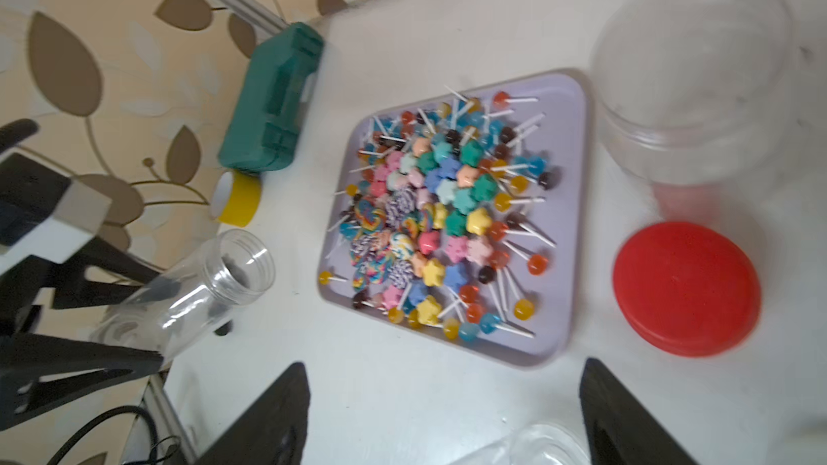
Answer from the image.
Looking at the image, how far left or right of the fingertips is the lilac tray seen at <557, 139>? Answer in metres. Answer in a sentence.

Laterally, the lilac tray seen at <557, 139> lies away from the gripper tips by 0.094 m to the right.

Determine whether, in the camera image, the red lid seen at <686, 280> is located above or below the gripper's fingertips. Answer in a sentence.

The red lid seen at <686, 280> appears above the gripper's fingertips in the camera image.

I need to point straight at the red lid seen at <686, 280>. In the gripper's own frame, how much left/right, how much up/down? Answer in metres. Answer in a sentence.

To line the gripper up with the red lid seen at <686, 280> in its own frame, it should move 0.127 m to the right and 0.030 m down.

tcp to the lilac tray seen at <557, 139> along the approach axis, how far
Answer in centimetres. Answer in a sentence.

Measured along the approach axis, the fingertips are short of the lilac tray seen at <557, 139> by 19.6 cm.

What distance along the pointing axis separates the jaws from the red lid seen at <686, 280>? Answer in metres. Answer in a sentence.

Only counting the approach direction, the red lid seen at <686, 280> is forward of the fingertip plane by 0.075 m.

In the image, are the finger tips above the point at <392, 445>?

Yes.

